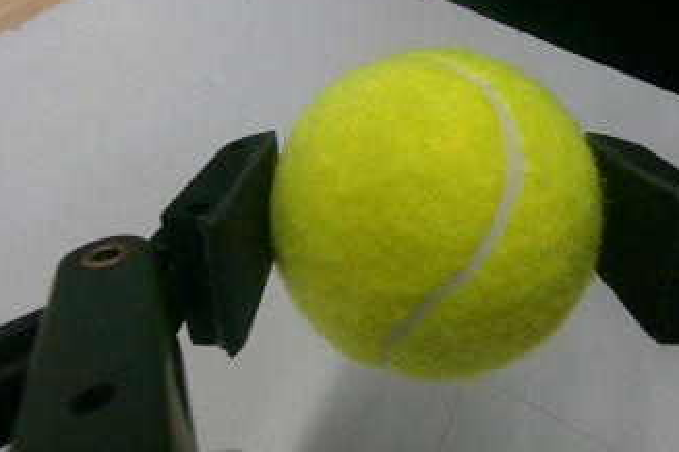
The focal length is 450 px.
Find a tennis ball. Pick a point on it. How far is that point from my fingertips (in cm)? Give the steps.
Where the fingertips would meet: at (418, 183), depth: about 10.8 cm
Tennis ball: at (437, 189), depth: about 7.5 cm
Forward = object depth - fingertip depth = 7.5 - 10.8 = -3.3 cm
Right of the fingertips: about 0.2 cm
Down from the fingertips: about 0.2 cm
Distance = sqrt(forward^2 + right^2 + down^2) = sqrt((-3.3)^2 + 0.2^2 + 0.2^2) = 3.3 cm
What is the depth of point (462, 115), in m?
0.08
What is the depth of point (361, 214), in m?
0.08
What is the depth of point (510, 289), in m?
0.08
